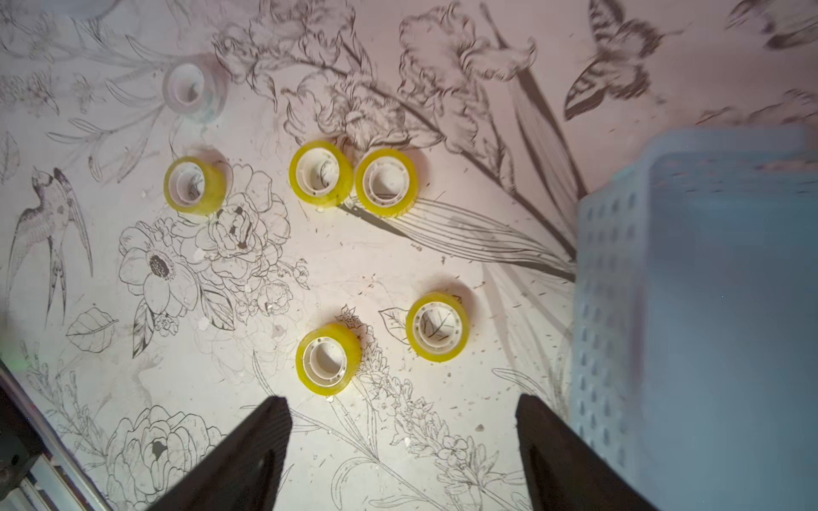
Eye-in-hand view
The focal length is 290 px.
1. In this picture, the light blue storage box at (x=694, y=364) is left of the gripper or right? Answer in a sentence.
It's right for the light blue storage box.
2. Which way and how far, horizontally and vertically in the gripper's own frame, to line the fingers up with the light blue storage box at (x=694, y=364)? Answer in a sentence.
It's 0.204 m right and 0.068 m down in the gripper's frame.
